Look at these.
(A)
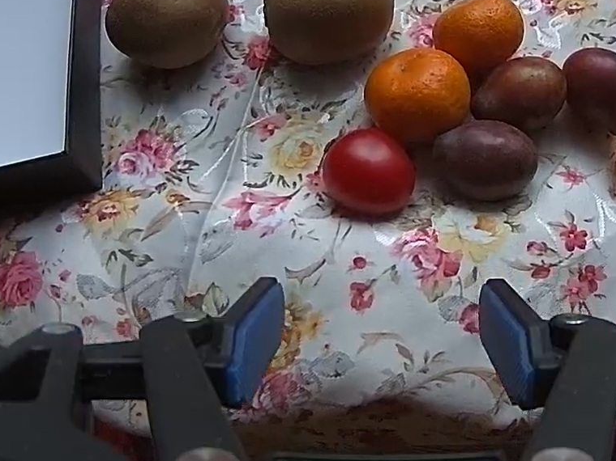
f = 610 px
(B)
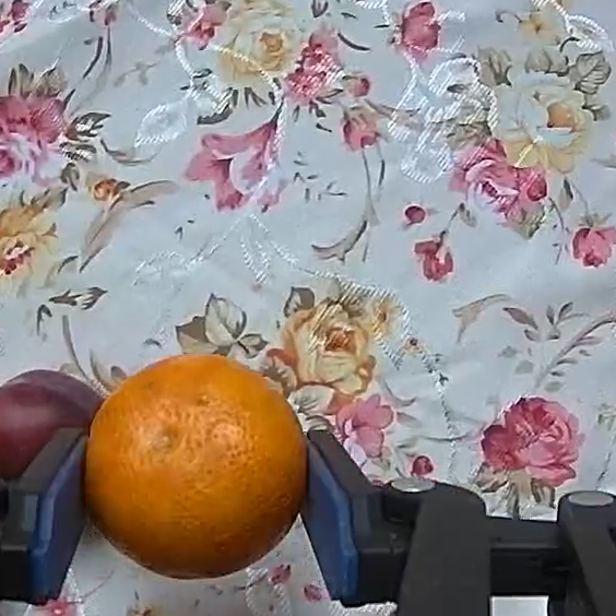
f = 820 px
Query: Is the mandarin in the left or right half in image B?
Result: Left
